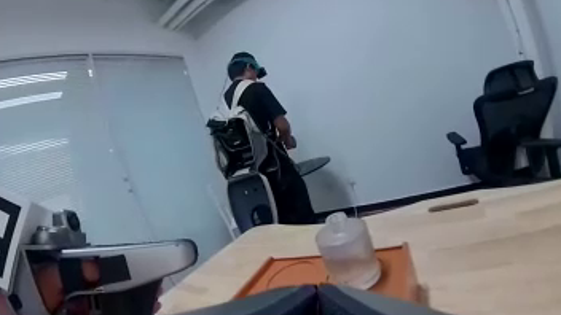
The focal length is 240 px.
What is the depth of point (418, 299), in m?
0.302
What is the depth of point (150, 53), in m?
2.073
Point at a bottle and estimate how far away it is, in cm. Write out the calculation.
Location: (346, 244)
Edges: (323, 260), (372, 244)
Size in pixels = √((372 − 323)² + (260 − 244)²) = 52 px
Real size ≈ 6.1 cm
Depth = focal length × real size ÷ size in pixels = 240 × 6.1 ÷ 52 = 28.2 cm
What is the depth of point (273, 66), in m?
2.328
